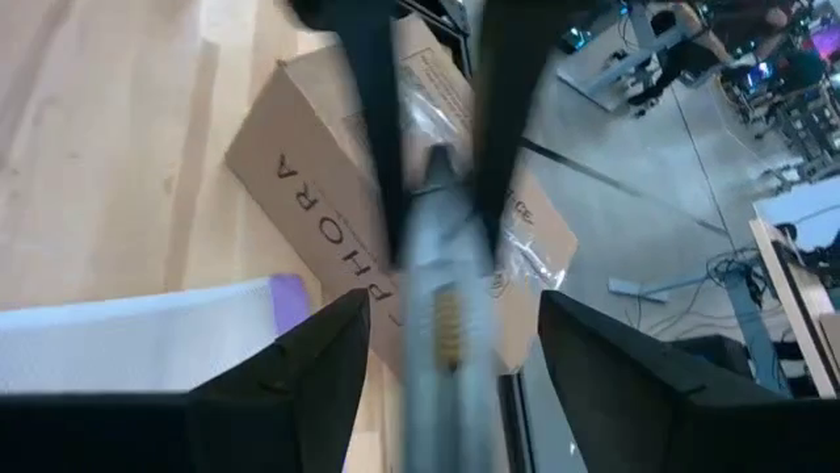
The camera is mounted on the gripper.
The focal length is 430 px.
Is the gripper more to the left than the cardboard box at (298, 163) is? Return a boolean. false
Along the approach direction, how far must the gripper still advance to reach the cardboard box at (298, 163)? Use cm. 20.1cm.
